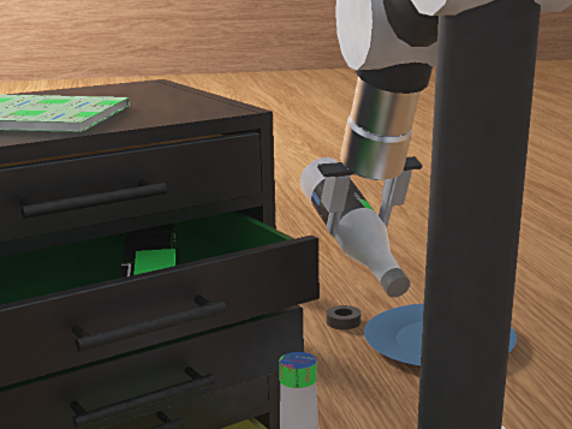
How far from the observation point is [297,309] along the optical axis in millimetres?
928

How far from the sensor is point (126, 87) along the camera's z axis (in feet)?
3.673

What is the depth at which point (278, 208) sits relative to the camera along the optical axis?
84.23 inches

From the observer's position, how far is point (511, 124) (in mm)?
721

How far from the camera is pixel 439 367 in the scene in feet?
2.645

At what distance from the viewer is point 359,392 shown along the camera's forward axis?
4.166 ft

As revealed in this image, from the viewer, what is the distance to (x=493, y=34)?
2.276 feet

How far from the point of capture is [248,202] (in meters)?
0.971

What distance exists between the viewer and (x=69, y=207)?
0.815m
